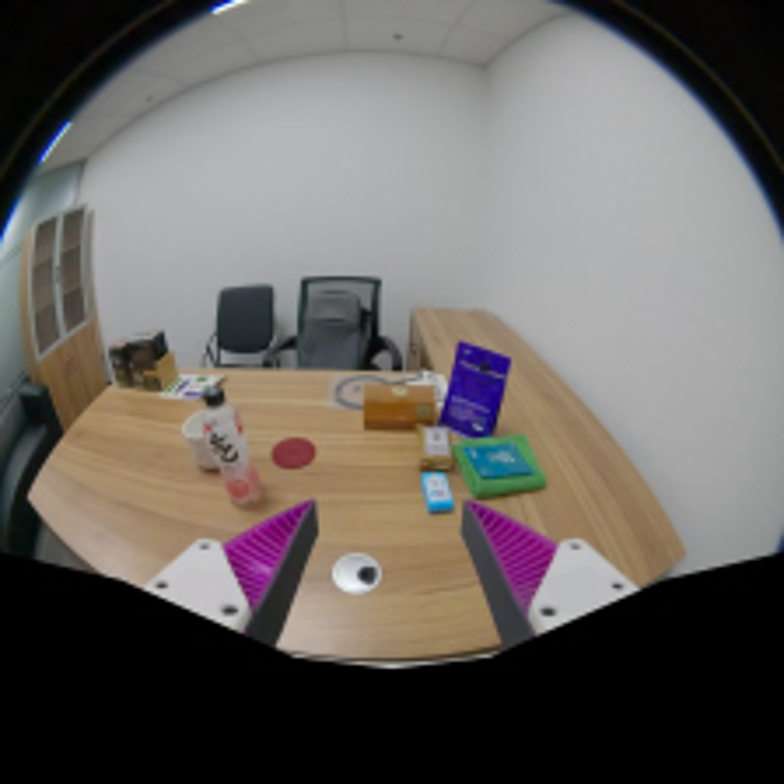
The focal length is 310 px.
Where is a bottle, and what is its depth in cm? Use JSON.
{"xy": [225, 446], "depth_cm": 37.5}
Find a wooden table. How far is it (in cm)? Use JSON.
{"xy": [397, 540], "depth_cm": 41.9}
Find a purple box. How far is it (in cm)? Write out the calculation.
Pixel: (481, 386)
Endpoints: (448, 385), (503, 397)
Size in pixels = √((503 - 448)² + (397 - 385)²) = 56 px
Physical size ≈ 12.0 cm
Distance from the camera = focal length × physical size / size in pixels = 310 × 12.0 / 56 = 66.4 cm
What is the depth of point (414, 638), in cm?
28.0
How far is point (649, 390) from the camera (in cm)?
56.7
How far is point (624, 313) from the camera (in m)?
0.65
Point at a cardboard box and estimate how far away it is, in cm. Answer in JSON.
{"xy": [397, 407], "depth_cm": 63.0}
